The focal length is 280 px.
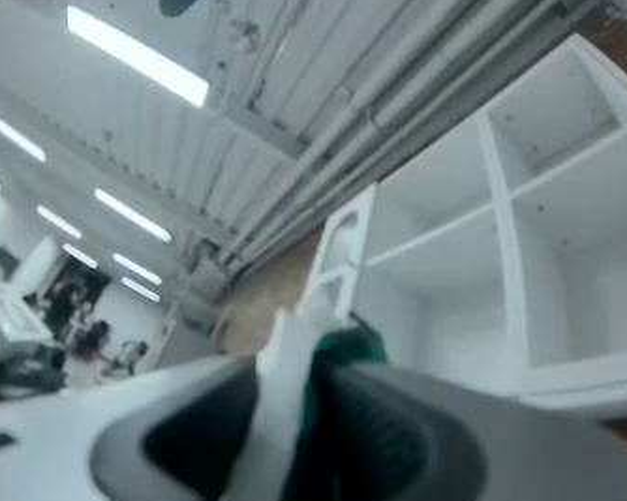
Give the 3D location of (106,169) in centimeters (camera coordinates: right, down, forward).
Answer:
(-255.1, -95.9, 286.9)

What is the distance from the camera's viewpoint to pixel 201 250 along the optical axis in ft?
12.41

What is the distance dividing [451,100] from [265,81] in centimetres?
121.1

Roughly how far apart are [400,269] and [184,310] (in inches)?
134.95

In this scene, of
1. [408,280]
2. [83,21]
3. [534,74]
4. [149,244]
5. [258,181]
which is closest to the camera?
[534,74]

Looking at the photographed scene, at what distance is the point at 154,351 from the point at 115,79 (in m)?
2.55

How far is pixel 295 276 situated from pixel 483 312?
161.8cm

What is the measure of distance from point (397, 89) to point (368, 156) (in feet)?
1.38

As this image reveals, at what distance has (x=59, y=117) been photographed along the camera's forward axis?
245.5 centimetres

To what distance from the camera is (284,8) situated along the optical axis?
126.8 centimetres

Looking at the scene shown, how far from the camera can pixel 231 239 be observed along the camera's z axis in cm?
348.8

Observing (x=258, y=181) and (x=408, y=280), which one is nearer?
(x=408, y=280)

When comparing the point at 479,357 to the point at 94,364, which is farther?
the point at 94,364

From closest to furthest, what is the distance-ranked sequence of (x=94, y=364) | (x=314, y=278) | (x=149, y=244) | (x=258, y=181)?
(x=314, y=278) → (x=258, y=181) → (x=149, y=244) → (x=94, y=364)

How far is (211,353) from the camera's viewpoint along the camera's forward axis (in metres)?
2.58

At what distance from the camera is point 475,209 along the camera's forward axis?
0.83m

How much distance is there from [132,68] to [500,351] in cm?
283.0

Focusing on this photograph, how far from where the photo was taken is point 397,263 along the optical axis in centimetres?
71.6

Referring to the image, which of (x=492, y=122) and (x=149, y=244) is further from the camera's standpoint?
(x=149, y=244)

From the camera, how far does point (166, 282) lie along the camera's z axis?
17.723 feet

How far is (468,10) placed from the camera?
3.264ft

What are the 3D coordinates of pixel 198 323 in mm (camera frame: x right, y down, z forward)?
(-1667, 1096, 3902)

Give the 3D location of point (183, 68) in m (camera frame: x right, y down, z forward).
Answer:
(-0.747, -1.049, 1.336)
